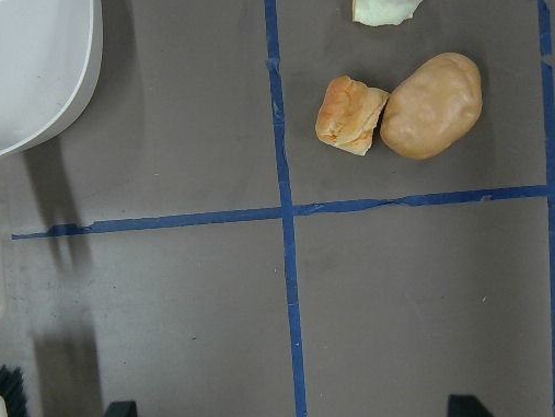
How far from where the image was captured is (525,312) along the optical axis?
1.541 feet

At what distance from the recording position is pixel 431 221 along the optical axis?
0.463 metres

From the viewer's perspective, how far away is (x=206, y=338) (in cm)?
45.9

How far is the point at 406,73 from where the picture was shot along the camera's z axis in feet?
1.494

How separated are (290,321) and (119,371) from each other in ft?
0.537

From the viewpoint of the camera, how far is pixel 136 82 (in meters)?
0.446

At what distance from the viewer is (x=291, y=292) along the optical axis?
46.0 cm

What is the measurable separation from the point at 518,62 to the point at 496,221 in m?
0.139

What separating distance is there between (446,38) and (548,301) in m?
0.252

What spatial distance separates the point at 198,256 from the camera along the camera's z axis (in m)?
0.455

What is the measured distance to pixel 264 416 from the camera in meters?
0.464

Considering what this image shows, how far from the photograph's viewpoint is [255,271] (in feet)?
1.503

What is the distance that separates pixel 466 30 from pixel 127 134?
0.310m

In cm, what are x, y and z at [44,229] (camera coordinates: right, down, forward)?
(-21.0, 1.9, 44.9)

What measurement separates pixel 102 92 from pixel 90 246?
138 millimetres

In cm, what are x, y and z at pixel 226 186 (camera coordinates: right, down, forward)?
(-4.6, -2.0, 45.4)

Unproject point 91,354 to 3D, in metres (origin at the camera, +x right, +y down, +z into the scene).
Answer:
(-0.171, 0.134, 0.455)

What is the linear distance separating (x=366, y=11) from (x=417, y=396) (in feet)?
1.128
